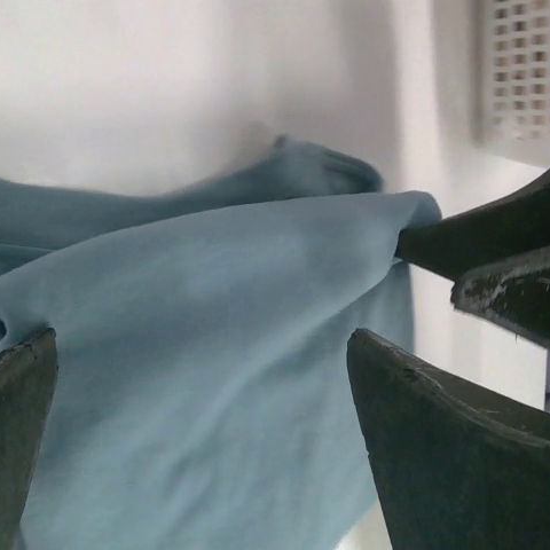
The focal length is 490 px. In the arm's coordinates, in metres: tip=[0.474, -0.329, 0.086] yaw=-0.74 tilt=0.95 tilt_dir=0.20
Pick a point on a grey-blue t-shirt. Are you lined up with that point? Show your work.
Grey-blue t-shirt: at (175, 344)
Where the gripper would land if it went straight down: (132, 315)
Error right in the picture ≈ 0.019 m
Error up in the picture ≈ -0.015 m
Picture right, in the arm's axes = (cos(yaw), sin(yaw)) = (cos(-0.74), sin(-0.74)) = (0.738, -0.674)
Picture up, in the arm's axes = (-sin(yaw), cos(yaw)) = (0.674, 0.738)
Move = error right × picture right + error up × picture up = 0.019 × (0.738, -0.674) + (-0.015) × (0.674, 0.738) = (0.004, -0.024) m
Goal = tip + move = (0.474, -0.329) + (0.004, -0.024) = (0.478, -0.353) m
Length of the move = √(0.004² + (-0.024)²) = 0.024 m
Lined up (within 0.02 m)? 0.024 ≥ 0.02, so no
